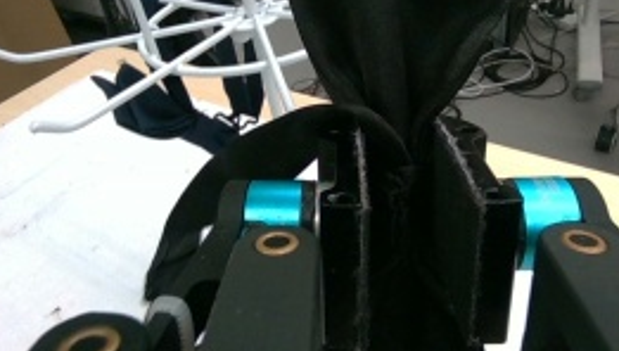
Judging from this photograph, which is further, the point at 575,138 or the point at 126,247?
the point at 575,138

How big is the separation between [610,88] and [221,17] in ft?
5.267

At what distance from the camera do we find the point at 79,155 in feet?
1.764

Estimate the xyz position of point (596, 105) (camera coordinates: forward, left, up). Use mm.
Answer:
(1448, -844, 205)

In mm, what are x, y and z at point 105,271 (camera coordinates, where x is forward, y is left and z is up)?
(410, 155, -73)

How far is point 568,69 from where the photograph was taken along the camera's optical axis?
5.286ft

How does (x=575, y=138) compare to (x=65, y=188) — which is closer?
(x=65, y=188)

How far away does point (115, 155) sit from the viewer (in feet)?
1.727

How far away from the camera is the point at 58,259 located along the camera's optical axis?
16.87 inches

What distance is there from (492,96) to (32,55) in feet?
5.103

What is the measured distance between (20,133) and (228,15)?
1.527 ft

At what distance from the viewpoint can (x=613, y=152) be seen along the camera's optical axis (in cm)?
129.3

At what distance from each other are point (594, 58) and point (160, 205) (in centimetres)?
149.1

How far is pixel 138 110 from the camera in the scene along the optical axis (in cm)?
25.4

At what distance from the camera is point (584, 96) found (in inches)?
57.73

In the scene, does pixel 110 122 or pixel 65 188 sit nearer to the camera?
pixel 65 188

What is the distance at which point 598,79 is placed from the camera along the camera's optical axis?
4.653ft

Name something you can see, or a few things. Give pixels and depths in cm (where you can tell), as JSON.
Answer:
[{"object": "dark blue cloth", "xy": [164, 103], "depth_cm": 26.1}, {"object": "black cloth", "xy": [399, 13]}]
